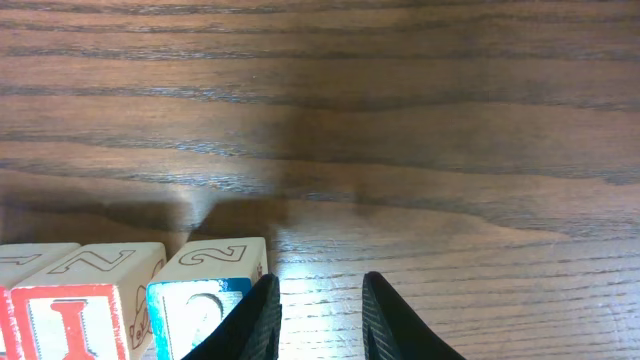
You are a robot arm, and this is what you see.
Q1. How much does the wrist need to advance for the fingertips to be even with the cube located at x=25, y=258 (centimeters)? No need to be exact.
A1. 1 cm.

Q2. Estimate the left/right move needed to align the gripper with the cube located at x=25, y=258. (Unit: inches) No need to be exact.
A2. Left 4 in.

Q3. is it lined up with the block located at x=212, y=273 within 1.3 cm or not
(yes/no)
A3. No.

